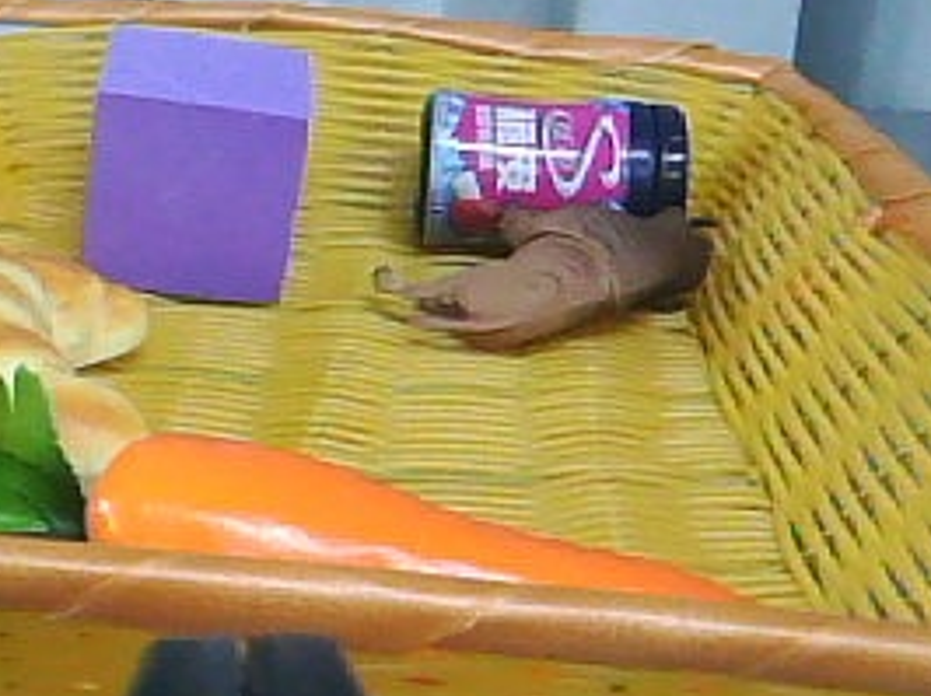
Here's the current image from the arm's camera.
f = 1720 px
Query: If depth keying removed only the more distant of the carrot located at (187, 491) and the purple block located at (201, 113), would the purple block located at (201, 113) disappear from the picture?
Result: yes
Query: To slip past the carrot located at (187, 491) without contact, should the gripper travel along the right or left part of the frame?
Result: right
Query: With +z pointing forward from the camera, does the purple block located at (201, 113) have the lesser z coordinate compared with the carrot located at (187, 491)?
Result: no
